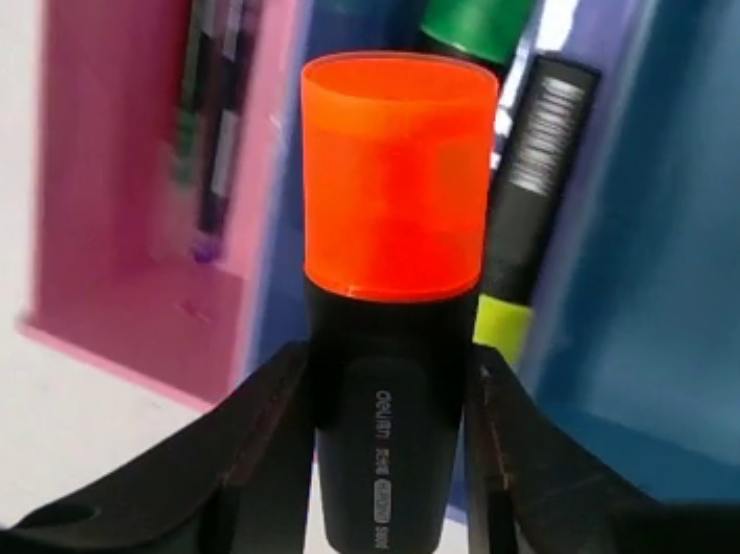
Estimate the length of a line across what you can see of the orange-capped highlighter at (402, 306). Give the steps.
Actual size ≈ 2.5 cm
Opposite edges: (310, 306), (475, 306)
Size in the image = 475 - 310 = 165 px
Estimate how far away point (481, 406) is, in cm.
11.2
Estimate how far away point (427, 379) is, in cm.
13.1
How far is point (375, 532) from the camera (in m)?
0.153
